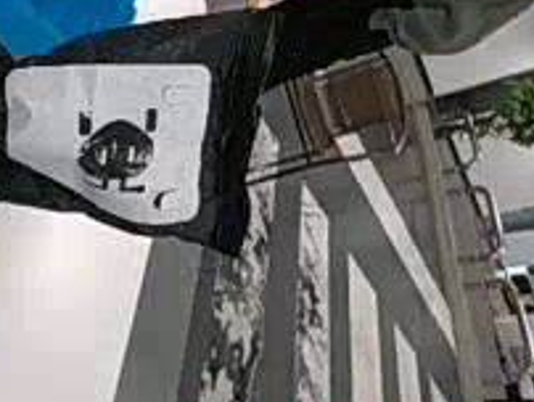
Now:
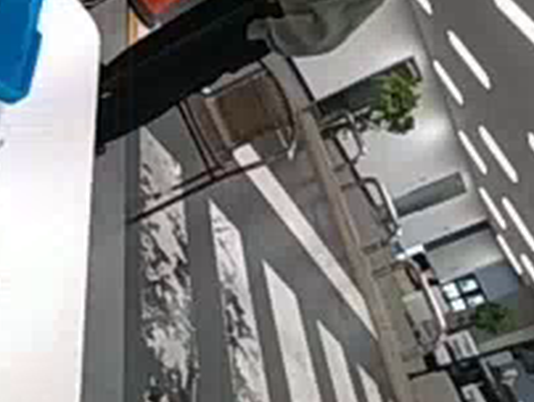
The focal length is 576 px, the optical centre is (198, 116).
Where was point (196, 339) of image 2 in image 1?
[265, 320]
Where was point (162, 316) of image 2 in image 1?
[234, 290]
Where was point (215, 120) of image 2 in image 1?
[321, 104]
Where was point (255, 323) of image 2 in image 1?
[328, 315]
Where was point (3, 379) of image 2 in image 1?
[38, 364]
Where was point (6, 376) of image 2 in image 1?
[41, 362]
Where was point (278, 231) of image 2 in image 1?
[370, 225]
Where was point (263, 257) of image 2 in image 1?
[348, 250]
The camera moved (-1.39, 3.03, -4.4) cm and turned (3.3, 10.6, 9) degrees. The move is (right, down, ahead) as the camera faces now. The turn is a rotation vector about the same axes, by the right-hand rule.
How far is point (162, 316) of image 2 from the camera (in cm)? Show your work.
Same point in image 1: (234, 290)
Lens distortion: small
Without the rotation = (234, 290) rotated by (-3.3, -10.6, -9) degrees = (157, 328)
Shift in y = 328 − 316 = 12 px
Pixels from centre = 328 − 116 = 212 px
Depth = (focal length × move down − pixels from centre × move ahead) / shift = (576 × 3.03 − 212 × (-4.4)) / 12 = (1745.28 − (-932.8)) / 12 = 2678.08 / 12 = 223.2 cm
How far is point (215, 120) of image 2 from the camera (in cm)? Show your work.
Same point in image 1: (321, 104)
Lens distortion: small
Without the rotation = (321, 104) rotated by (-3.3, -10.6, -9) degrees = (212, 127)
Shift in y = 127 − 120 = 7 px, too small to triangulate
Depth ≈ 267.1 cm
